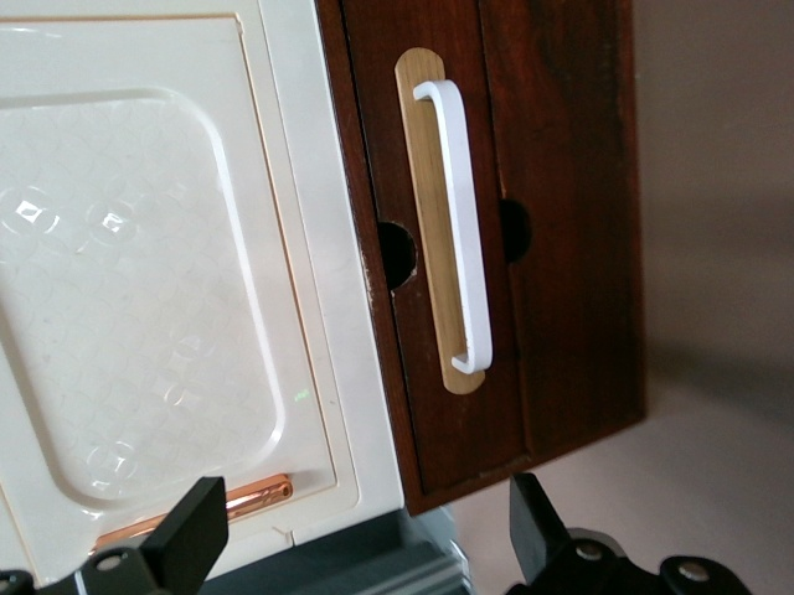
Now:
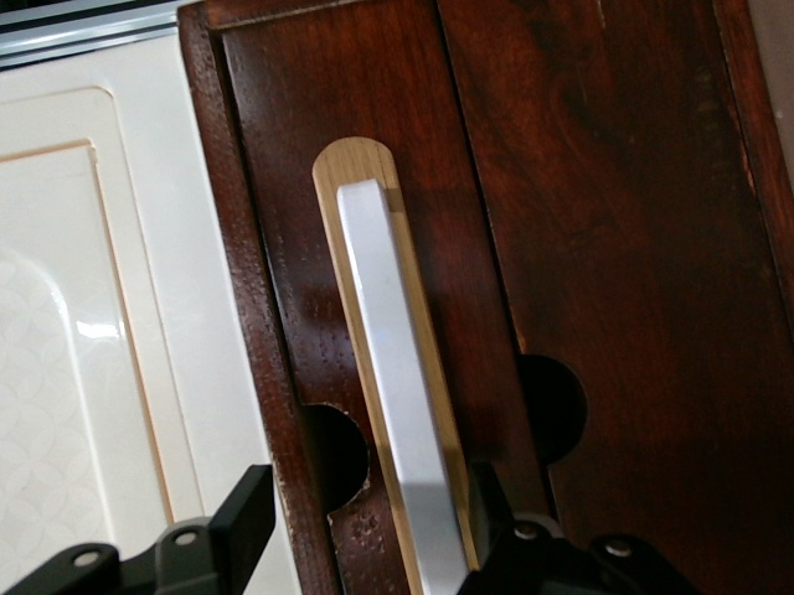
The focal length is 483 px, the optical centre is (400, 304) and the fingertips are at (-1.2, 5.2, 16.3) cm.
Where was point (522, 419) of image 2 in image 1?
[499, 237]
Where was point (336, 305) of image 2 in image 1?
[404, 160]
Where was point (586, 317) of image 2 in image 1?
[536, 181]
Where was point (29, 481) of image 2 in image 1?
[192, 267]
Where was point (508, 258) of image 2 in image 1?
[500, 140]
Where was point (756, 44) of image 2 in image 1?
[632, 31]
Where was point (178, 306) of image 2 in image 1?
[301, 148]
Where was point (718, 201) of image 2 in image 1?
[604, 121]
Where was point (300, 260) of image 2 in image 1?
[383, 127]
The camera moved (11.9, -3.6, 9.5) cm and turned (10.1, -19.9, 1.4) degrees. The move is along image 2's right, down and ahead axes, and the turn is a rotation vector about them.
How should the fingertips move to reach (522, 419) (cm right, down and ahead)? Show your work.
In image 1: (499, 237)
Lens distortion: small
Corrected for the turn = (499, 237) rotated by (-10.1, 19.9, -1.4) degrees = (693, 315)
Shift in x = 693 − 522 = 171 px
Pixels from centre = 693 − 400 = 293 px
Depth = (focal length × move right − pixels from centre × move ahead) / shift = (483 × 11.9 − 293 × 9.5) / 171 = (5747.7 − 2783.5) / 171 = 2964.2 / 171 = 17.3 cm
Right of the camera = (x − centre x) × depth / focal length = (522 − 400) × 17.3 / 483 = 4.4 cm
Down from the camera = (y − centre y) × depth / focal length = (419 − 304) × 17.3 / 483 = 4.1 cm
From the fingertips = (right, down, depth) − fingertips = (4.4, 4.1, 17.3) − (-1.2, 5.2, 16.3) = (5.6, -1.1, 1.0) cm
Between the fingers? no
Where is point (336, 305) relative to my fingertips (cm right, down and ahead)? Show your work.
In image 1: (404, 160)
Lens distortion: small
Corrected for the turn = (404, 160) rotated by (-10.1, 19.9, -1.4) degrees = (574, 241)
Shift in x = 574 − 336 = 238 px
Pixels from centre = 574 − 400 = 174 px
Depth = (focal length × move right − pixels from centre × move ahead) / shift = (483 × 11.9 − 174 × 9.5) / 238 = (5747.7 − 1653) / 238 = 4094.7 / 238 = 17.2 cm
Right of the camera = (x − centre x) × depth / focal length = (336 − 400) × 17.2 / 483 = -2.3 cm
Down from the camera = (y − centre y) × depth / focal length = (305 − 304) × 17.2 / 483 = 0.0 cm
From the fingertips = (right, down, depth) − fingertips = (-2.3, 0.0, 17.2) − (-1.2, 5.2, 16.3) = (-1.1, -5.2, 0.9) cm
Between the fingers? no
